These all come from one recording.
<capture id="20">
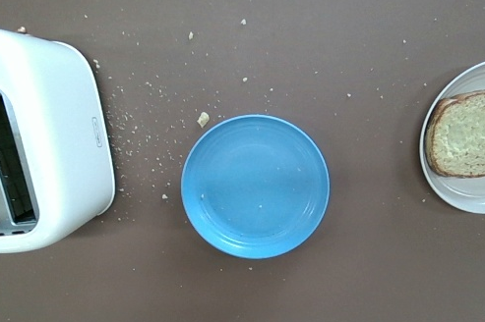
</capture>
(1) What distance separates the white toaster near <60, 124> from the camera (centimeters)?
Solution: 39.1cm
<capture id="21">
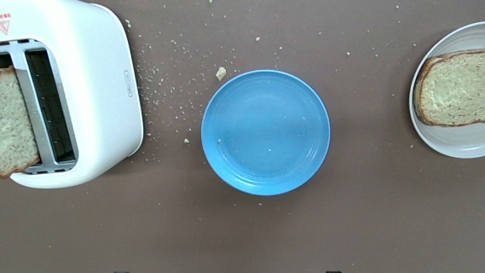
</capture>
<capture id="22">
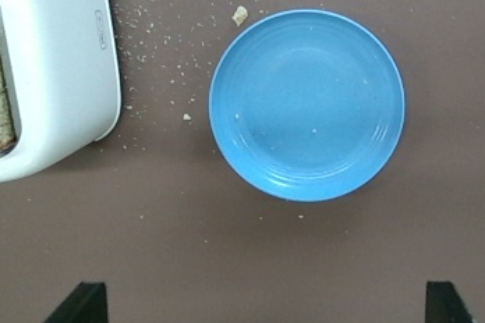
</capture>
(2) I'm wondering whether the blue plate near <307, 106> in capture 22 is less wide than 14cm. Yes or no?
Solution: no
